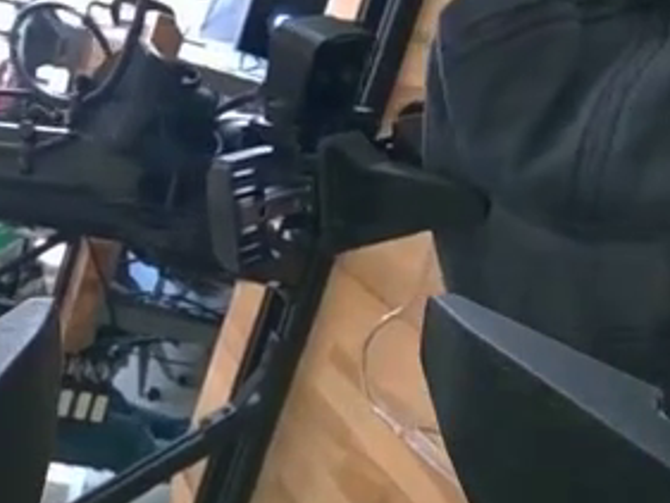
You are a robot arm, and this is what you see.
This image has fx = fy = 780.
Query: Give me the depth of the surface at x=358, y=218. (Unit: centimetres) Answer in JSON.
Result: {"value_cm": 39.0}
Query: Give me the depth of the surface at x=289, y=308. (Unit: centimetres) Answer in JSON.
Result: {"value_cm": 71.0}
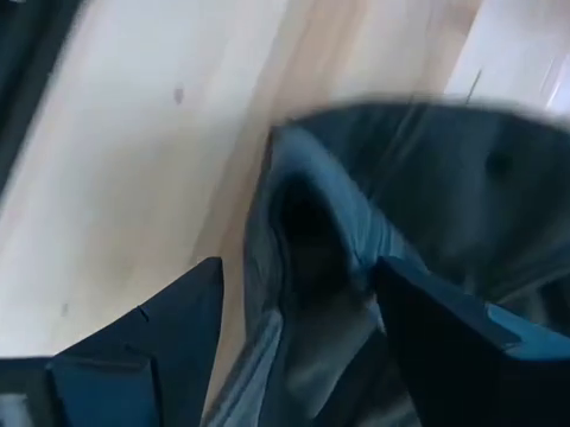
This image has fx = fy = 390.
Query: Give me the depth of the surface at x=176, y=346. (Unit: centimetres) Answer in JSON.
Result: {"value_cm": 6.4}
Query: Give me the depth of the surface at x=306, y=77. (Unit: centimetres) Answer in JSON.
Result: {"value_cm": 15.4}
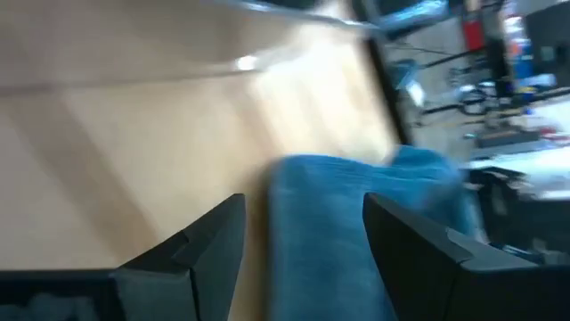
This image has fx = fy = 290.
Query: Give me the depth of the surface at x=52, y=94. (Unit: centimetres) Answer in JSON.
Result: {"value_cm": 10.3}
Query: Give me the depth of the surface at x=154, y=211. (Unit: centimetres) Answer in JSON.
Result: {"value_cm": 12.4}
